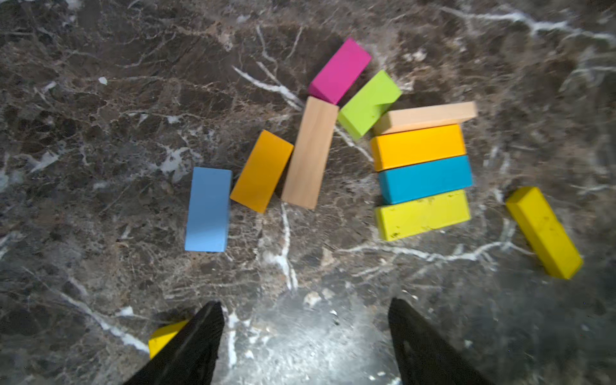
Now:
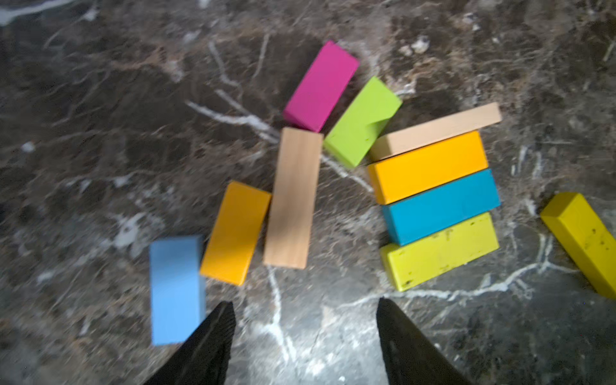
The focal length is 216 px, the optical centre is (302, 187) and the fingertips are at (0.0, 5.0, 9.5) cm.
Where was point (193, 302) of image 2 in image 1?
[222, 220]
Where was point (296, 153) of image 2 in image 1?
[317, 117]
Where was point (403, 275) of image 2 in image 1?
[392, 227]
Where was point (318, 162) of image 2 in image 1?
[332, 128]
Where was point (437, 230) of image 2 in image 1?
[422, 196]
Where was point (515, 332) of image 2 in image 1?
[480, 297]
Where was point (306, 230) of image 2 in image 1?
[318, 180]
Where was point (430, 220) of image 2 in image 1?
[417, 187]
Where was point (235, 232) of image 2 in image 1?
[262, 170]
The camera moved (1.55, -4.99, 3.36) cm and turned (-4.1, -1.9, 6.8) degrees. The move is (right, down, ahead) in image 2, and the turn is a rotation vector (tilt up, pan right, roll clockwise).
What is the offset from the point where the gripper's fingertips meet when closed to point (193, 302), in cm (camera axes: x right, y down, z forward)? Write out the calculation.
Match in image 1: (222, 220)
Lens distortion: small
Without the rotation = (222, 220) rotated by (4.1, 1.9, -6.8) degrees = (234, 213)
Disparity in y = 213 - 302 = -89 px
Pixels from centre = 213 - 187 = 26 px
Depth = (focal length * move down - pixels from centre * move ahead) / disparity = (216 * (-4.99) - 26 * 3.36) / (-89) = (-1077.84 - 87.36) / (-89) = -1165.2 / (-89) = 13.1 cm
Right of the camera ~ -6.6 cm
Down from the camera ~ 6.5 cm
Offset = (right, down, depth) - fingertips = (-6.6, 6.5, 13.1) - (0.0, 5.0, 9.5) = (-6.6, 1.5, 3.6) cm
Would the fingertips close on that exact spot? no
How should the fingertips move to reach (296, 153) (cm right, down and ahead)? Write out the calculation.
Match in image 1: (317, 117)
Lens distortion: small
Without the rotation = (317, 117) rotated by (4.1, 1.9, -6.8) degrees = (315, 98)
Disparity in y = 98 - 153 = -55 px
Pixels from centre = 98 - 187 = -89 px
Depth = (focal length * move down - pixels from centre * move ahead) / disparity = (216 * (-4.99) - (-89) * 3.36) / (-55) = (-1077.84 - (-299.04)) / (-55) = -778.8 / (-55) = 14.2 cm
Right of the camera = (x - centre x) * depth / focal length = (296 - 302) * 14.2 / 216 = -0.4 cm
Down from the camera = (y - centre y) * depth / focal length = (153 - 187) * 14.2 / 216 = -2.2 cm
Offset = (right, down, depth) - fingertips = (-0.4, -2.2, 14.2) - (0.0, 5.0, 9.5) = (-0.4, -7.2, 4.7) cm
Would the fingertips close on that exact spot? no
